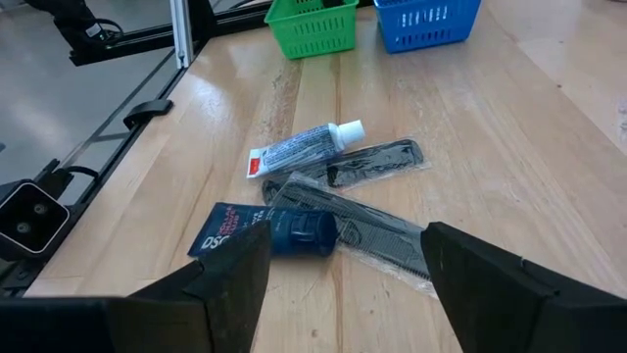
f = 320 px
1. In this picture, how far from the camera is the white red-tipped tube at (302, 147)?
25.2 centimeters
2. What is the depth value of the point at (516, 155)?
22.3 centimeters
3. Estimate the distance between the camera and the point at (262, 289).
9.4 centimeters
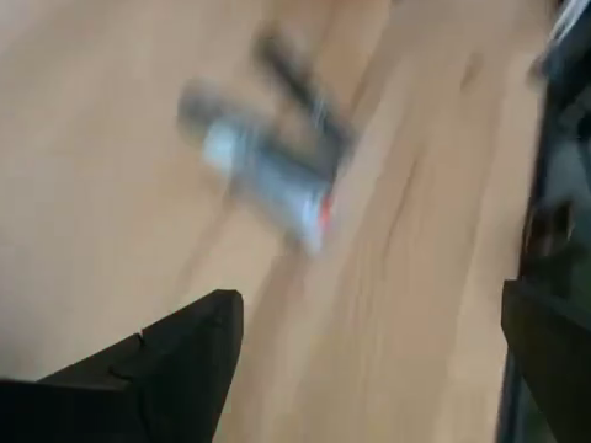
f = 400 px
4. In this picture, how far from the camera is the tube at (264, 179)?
29.3 centimeters
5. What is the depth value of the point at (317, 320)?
26.6 centimeters
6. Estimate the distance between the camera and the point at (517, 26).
44.4 centimeters
